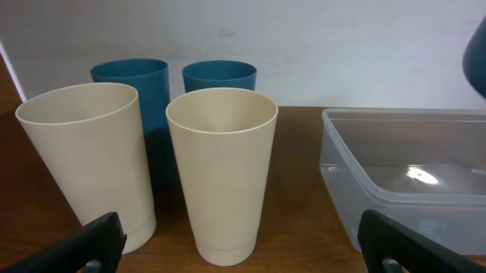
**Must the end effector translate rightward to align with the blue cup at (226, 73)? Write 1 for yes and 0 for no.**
0

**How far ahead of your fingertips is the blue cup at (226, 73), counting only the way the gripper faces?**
About 0.266 m, forward only.

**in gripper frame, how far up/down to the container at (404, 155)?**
Move 0.136 m down.

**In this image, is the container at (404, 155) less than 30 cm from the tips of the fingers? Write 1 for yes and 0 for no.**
0

